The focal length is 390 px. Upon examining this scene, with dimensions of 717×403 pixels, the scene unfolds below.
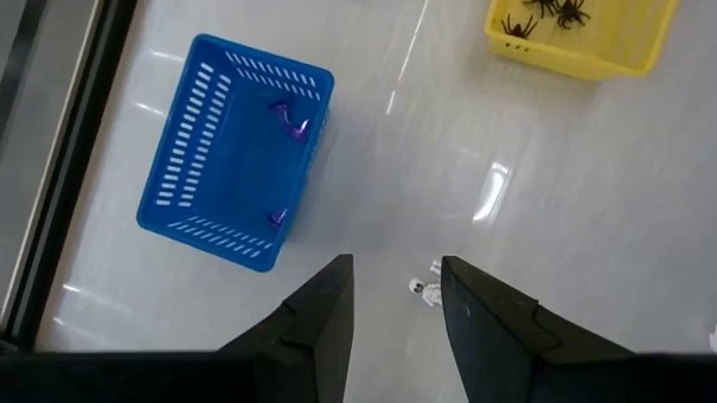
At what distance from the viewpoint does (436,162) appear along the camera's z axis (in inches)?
12.54

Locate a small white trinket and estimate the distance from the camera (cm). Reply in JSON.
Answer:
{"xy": [422, 286], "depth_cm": 31.2}

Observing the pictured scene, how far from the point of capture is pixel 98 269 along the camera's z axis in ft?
1.173

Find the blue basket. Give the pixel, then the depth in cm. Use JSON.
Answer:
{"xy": [232, 151], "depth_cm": 33.7}

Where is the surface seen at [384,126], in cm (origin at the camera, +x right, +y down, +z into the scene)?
(2.2, -6.3, 32.5)

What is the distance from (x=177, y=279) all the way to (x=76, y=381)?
1.131 feet

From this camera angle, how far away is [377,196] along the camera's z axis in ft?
1.065

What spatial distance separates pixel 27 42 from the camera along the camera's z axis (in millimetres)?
1334

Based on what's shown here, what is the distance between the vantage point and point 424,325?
1.041 ft

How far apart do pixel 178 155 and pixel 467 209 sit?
0.237 m

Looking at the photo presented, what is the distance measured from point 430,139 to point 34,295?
38.6 cm

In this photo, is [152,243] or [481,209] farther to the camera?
[152,243]

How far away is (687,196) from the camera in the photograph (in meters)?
0.293

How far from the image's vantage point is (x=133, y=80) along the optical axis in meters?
0.356

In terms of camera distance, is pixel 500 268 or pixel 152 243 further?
pixel 152 243

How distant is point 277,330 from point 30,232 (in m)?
0.407

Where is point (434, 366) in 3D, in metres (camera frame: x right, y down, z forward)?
(0.063, 0.138, 0.316)

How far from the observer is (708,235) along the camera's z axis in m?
0.291
